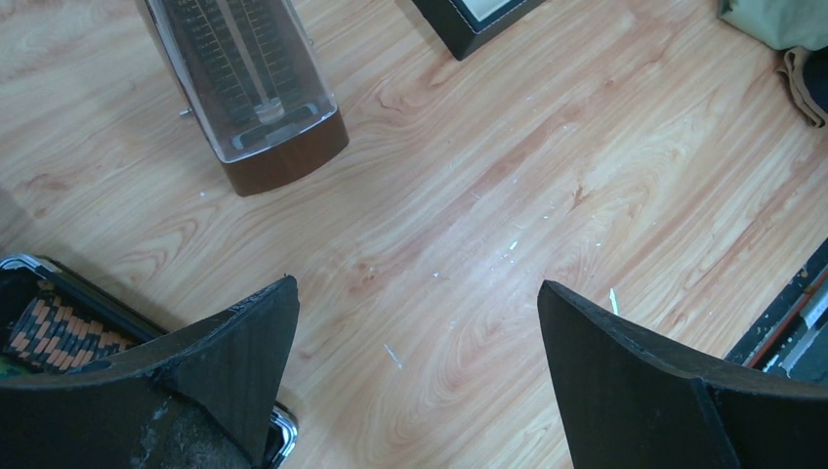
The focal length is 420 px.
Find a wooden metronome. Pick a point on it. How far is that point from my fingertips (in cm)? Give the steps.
Where the fingertips would meet: at (417, 288), depth ≈ 14.9 cm
Wooden metronome: at (249, 88), depth ≈ 20.8 cm
Ahead = object depth − fingertip depth = 20.8 − 14.9 = 5.9 cm
Right of the fingertips ≈ -8.4 cm
Down from the fingertips ≈ -9.2 cm
Straight-line distance = √(ahead² + right² + down²) = √(5.9² + (-8.4)² + (-9.2)²) = 13.8 cm
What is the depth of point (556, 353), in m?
0.129
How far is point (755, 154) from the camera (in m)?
0.409
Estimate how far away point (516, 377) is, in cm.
34.3
